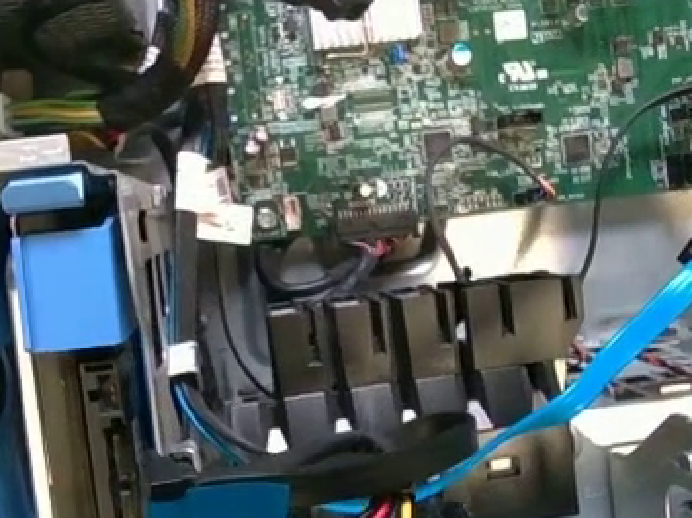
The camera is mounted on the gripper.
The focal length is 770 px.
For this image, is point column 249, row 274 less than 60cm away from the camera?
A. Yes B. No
A. Yes
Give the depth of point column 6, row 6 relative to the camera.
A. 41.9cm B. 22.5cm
B. 22.5cm
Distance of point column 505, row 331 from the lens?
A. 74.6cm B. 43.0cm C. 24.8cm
C. 24.8cm
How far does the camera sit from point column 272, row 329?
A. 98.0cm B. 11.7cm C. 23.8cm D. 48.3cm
C. 23.8cm
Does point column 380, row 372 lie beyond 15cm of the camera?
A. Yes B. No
A. Yes
